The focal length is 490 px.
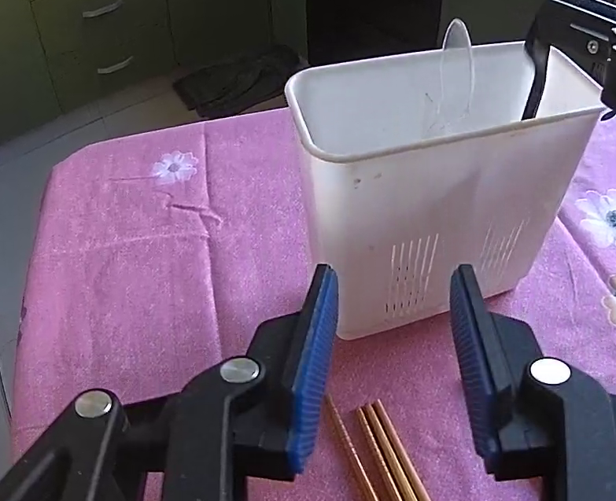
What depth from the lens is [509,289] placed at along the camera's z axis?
0.304 m

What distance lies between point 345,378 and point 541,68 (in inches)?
7.94

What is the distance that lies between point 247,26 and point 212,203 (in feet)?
5.147

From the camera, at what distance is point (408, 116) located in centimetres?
23.2

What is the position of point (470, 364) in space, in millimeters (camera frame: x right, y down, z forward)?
(31, 24, 91)

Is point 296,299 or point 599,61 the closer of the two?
point 599,61

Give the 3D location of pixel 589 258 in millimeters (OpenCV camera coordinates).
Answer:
(205, 12, 314)

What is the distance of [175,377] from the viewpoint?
28.8 cm

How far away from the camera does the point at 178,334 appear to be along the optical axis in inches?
12.09

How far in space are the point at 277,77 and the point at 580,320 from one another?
1.638 metres

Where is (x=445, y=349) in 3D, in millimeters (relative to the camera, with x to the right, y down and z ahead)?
(82, 63, 287)

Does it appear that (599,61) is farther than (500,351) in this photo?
Yes

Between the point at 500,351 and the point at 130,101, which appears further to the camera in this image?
the point at 130,101

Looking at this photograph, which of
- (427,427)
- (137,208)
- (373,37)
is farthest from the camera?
(373,37)

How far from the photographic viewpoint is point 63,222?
1.223 feet

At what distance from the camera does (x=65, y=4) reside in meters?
1.274

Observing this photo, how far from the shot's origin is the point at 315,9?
1.432 metres

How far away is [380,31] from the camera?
120.3cm

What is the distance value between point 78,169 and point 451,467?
0.388 meters

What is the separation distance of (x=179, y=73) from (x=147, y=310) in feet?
5.503

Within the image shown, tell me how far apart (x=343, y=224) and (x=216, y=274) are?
158 mm

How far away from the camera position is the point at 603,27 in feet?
0.466

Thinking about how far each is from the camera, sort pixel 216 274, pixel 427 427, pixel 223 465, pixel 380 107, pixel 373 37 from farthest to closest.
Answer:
1. pixel 373 37
2. pixel 216 274
3. pixel 427 427
4. pixel 380 107
5. pixel 223 465
